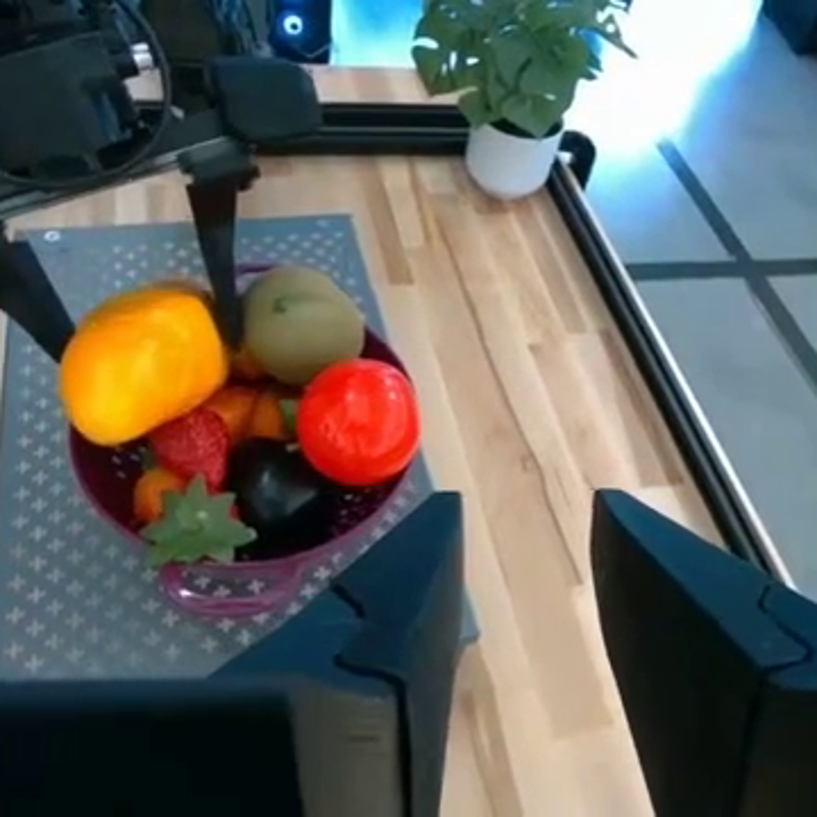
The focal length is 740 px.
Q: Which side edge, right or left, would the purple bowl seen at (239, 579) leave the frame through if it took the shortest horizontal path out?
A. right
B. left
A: B
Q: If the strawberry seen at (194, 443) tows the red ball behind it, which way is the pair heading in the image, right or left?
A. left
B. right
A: A
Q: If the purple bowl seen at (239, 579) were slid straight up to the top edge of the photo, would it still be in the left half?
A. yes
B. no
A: A
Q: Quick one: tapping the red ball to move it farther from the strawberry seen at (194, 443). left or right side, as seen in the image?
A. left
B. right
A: A
